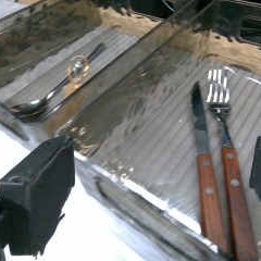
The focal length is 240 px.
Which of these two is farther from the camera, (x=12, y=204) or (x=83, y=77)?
(x=83, y=77)

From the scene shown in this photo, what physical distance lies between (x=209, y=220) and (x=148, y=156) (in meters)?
0.081

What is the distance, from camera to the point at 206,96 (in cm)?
27.5

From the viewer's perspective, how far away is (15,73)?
322 millimetres

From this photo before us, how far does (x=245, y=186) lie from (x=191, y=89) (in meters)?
0.130

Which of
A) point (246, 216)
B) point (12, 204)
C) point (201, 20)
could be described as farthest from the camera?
point (201, 20)

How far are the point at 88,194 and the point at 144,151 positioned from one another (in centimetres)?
6.6

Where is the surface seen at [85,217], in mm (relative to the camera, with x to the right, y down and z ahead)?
(-38, 74, 200)

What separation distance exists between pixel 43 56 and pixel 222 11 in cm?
24.8

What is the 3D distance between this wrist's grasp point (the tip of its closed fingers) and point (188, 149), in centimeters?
12.8

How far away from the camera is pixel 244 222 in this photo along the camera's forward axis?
0.170 metres

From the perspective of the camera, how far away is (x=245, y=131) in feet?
0.781

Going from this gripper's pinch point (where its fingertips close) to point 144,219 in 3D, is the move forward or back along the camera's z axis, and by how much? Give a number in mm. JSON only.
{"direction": "forward", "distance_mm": 36}

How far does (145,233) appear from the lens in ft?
0.558

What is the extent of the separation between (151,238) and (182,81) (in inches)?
7.63

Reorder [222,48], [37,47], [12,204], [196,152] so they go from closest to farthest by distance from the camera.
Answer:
[12,204], [196,152], [222,48], [37,47]

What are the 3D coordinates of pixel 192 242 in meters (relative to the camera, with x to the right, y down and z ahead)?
(0.031, 0.056, 0.117)

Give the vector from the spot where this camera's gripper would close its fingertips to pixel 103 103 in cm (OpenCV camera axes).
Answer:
(-3.4, -2.8, 7.8)

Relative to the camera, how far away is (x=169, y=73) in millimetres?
257

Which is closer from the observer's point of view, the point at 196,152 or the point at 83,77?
the point at 196,152

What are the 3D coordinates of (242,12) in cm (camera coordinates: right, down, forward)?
(13.1, -13.8, 26.9)

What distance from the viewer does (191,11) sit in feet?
0.942

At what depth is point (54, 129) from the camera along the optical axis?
0.612 feet

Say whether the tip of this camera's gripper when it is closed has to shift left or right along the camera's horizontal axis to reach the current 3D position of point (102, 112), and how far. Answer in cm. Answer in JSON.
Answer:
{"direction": "left", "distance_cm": 3.5}

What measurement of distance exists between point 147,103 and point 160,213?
14.4 centimetres

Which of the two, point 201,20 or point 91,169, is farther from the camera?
point 201,20

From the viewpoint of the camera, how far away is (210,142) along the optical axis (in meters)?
0.233
